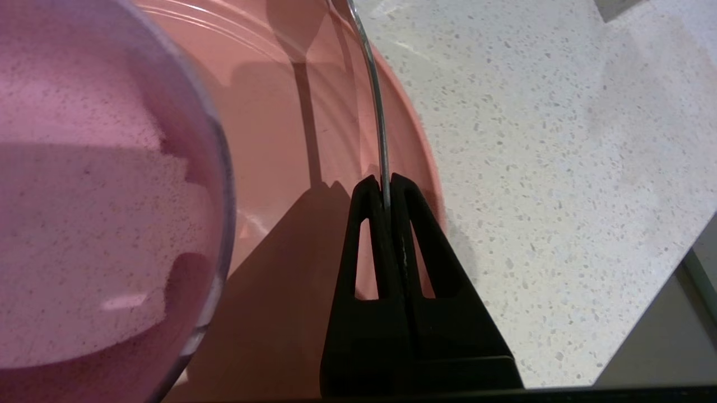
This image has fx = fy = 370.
Input: Which is nearer to the camera, would you say: the flat pink plate at x=313, y=123 or the pink bowl at x=96, y=184?
Output: The pink bowl.
Input: From where this photo was taken, how far away is the spot at pixel x=256, y=242? I need it in cm.
Output: 13.6 centimeters.
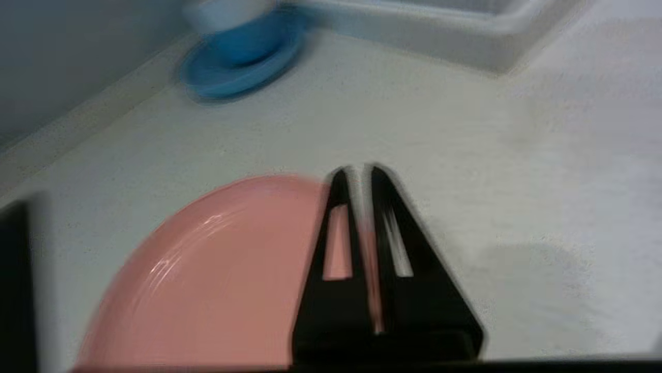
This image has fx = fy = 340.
Input: From where this photo was taken, how far away is the spot at pixel x=243, y=174? I need it in cm.
Output: 32.6 centimeters.
